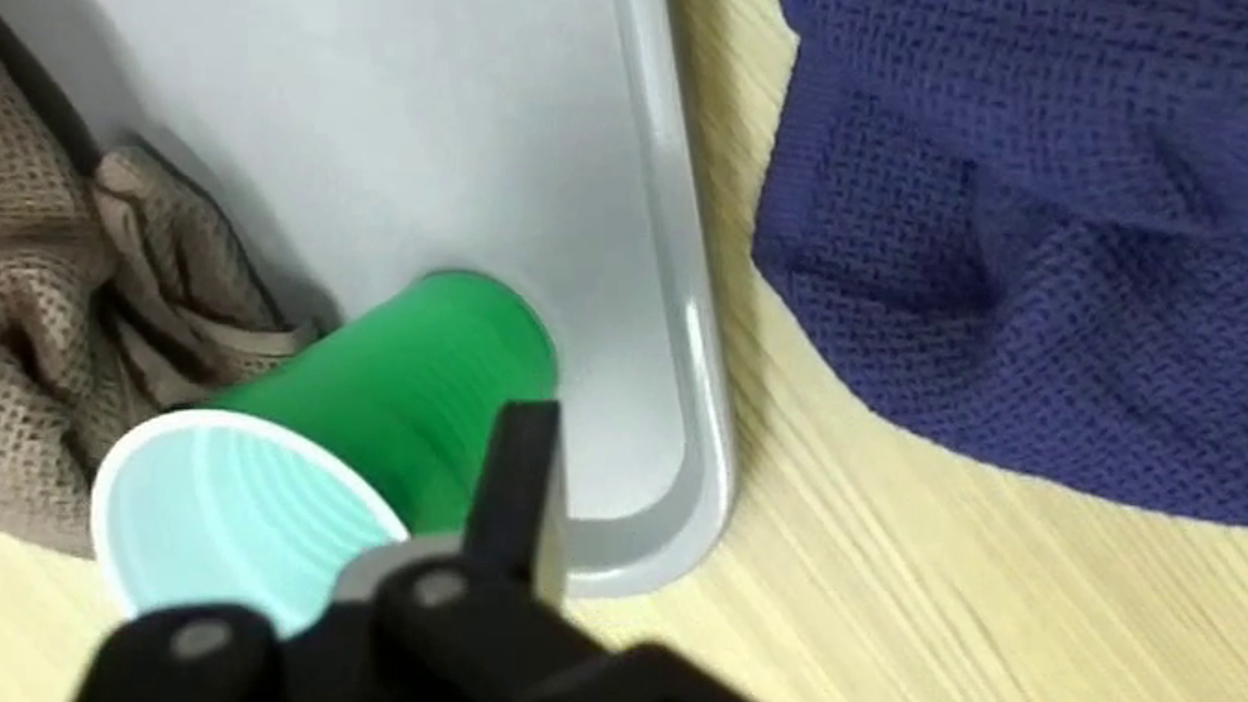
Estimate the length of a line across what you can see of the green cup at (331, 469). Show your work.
Physical size ~ 13.5 cm
Opposite edges: (112, 583), (555, 354)
Apparent size = sqrt((555 - 112)**2 + (583 - 354)**2) = 499 px
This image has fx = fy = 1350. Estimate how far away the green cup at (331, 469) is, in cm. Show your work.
Distance = focal length * physical size / apparent size = 1350 * 13.5 / 499 = 36.5 cm
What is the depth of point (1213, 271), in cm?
31.3
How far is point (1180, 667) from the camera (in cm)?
39.7
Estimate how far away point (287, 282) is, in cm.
43.3
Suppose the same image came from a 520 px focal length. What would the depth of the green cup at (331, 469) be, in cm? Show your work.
Distance = focal length * physical size / apparent size = 520 * 13.5 / 499 = 14.1 cm
